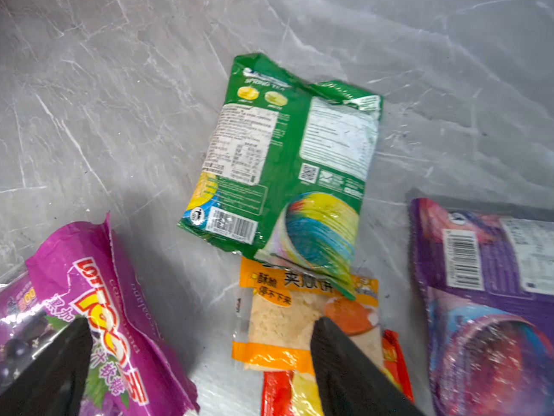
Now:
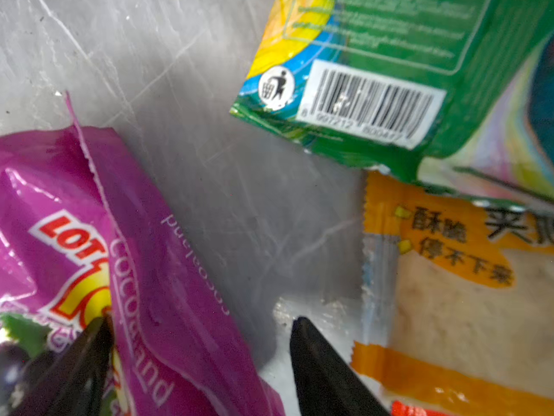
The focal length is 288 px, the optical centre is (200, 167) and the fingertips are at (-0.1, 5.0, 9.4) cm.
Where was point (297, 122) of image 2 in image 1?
[206, 231]
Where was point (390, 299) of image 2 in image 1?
[247, 318]
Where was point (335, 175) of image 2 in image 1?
[228, 259]
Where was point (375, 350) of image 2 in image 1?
[241, 344]
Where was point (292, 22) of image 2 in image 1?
[203, 190]
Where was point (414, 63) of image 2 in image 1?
[245, 210]
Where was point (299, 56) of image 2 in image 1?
[206, 204]
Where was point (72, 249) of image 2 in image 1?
[88, 277]
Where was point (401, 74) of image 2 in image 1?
[241, 214]
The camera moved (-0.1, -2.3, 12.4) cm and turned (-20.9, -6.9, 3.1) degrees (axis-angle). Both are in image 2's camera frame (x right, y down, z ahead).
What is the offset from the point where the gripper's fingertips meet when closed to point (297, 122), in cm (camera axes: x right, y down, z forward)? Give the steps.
In image 1: (206, 231)
Lens distortion: small
With the camera's turn undone = (206, 231) rotated by (20.9, 6.9, -3.1) degrees = (242, 123)
Disparity in x = 242 - 297 = -55 px
Pixels from centre = 242 - 200 = 42 px
Depth = (focal length × move right - pixels from centre × move ahead) / disparity = (288 × (-0.1) - 42 × 12.4) / (-55) = (-28.8 - 520.8) / (-55) = -549.6 / (-55) = 10.0 cm
Right of the camera = (x - centre x) × depth / focal length = (297 - 200) × 10.0 / 288 = 3.4 cm
Down from the camera = (y - centre y) × depth / focal length = (122 - 167) × 10.0 / 288 = -1.6 cm
Offset = (right, down, depth) - fingertips = (3.4, -1.6, 10.0) - (-0.1, 5.0, 9.4) = (3.5, -6.6, 0.6) cm
If I closed now, would that point be between the fingertips? no
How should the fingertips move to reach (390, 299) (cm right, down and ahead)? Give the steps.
In image 1: (247, 318)
Lens distortion: small
With the camera's turn undone = (247, 318) rotated by (20.9, 6.9, -3.1) degrees = (281, 200)
Disparity in x = 281 - 390 = -109 px
Pixels from centre = 281 - 200 = 81 px
Depth = (focal length × move right - pixels from centre × move ahead) / disparity = (288 × (-0.1) - 81 × 12.4) / (-109) = (-28.8 - 1004.4) / (-109) = -1033.2 / (-109) = 9.5 cm
Right of the camera ≈ 6.2 cm
Down from the camera ≈ 4.0 cm
Offset = (right, down, depth) - fingertips = (6.2, 4.0, 9.5) - (-0.1, 5.0, 9.4) = (6.3, -1.0, 0.1) cm
If I closed now, would that point be between the fingertips? no
